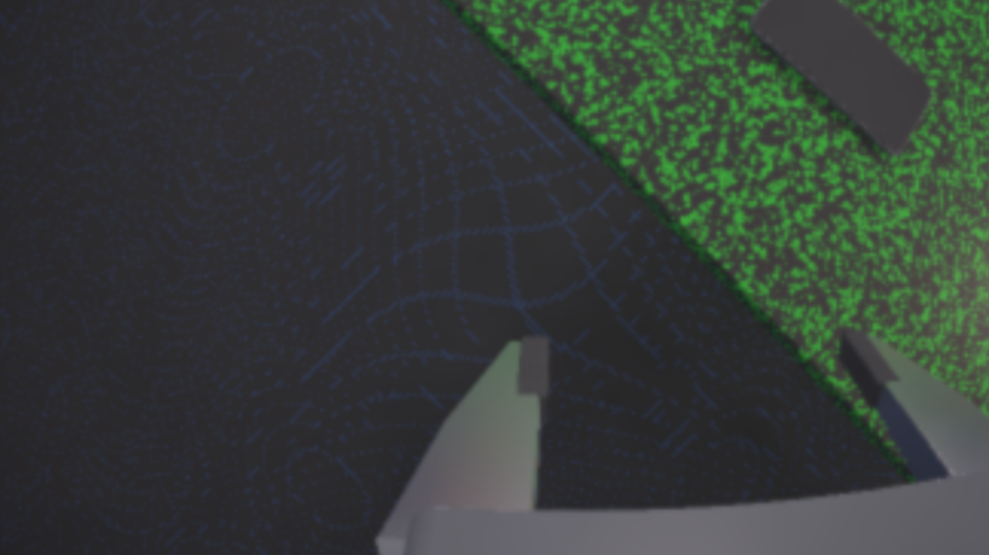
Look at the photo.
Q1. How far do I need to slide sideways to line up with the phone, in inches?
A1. right 6.3 in

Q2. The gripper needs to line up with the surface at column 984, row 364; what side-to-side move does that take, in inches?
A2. right 11.4 in

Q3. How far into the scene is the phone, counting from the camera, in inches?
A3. 16.1 in

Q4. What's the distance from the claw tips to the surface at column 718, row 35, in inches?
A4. 12.2 in

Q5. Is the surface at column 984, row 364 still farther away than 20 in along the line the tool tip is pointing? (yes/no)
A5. no

